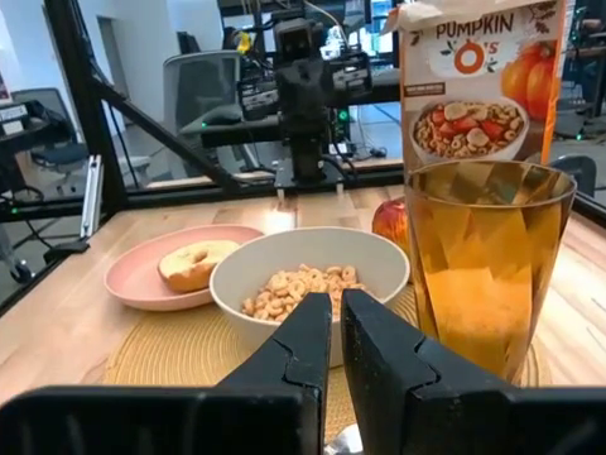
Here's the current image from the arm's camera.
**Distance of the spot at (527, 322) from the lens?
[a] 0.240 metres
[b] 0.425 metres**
[a]

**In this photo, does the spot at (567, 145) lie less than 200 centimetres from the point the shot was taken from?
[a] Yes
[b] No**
[b]

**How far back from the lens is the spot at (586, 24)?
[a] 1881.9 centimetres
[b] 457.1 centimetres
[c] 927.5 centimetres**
[b]

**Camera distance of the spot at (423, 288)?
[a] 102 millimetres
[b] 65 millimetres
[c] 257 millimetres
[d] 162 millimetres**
[c]

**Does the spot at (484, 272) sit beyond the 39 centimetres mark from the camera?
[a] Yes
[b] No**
[b]

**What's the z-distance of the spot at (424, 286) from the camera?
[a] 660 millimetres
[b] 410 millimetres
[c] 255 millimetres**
[c]

